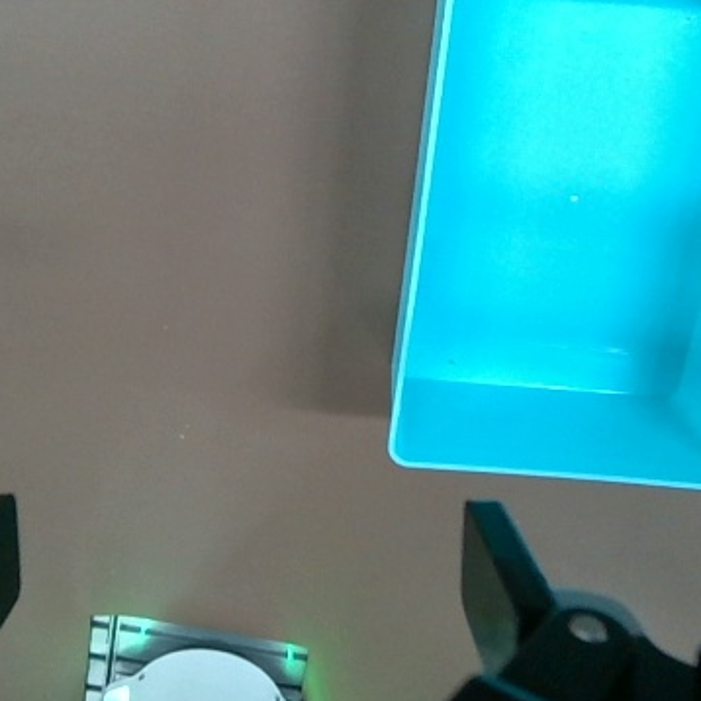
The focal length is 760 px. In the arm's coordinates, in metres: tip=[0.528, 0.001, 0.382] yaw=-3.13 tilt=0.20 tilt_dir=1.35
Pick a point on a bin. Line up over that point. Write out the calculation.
Bin: pixel (586, 198)
Going straight down, the gripper lands at: (302, 157)
Offset right in the image: about 0.201 m
Offset up in the image: about -0.030 m
Image right, in the arm's axes = (cos(yaw), sin(yaw)) = (cos(-3.13), sin(-3.13)) = (-1.000, -0.012)
Image up, in the arm's axes = (-sin(yaw), cos(yaw)) = (0.012, -1.000)
Move = offset right * image right + offset up * image up = 0.201 * (-1.000, -0.012) + (-0.030) * (0.012, -1.000) = (-0.201, 0.028) m
New position = tip + move = (0.528, 0.001) + (-0.201, 0.028) = (0.327, 0.029) m
Length of the move = sqrt((-0.201)^2 + 0.028^2) = 0.203 m
Lined up before moving (within 0.02 m)? 0.203 >= 0.02, so no
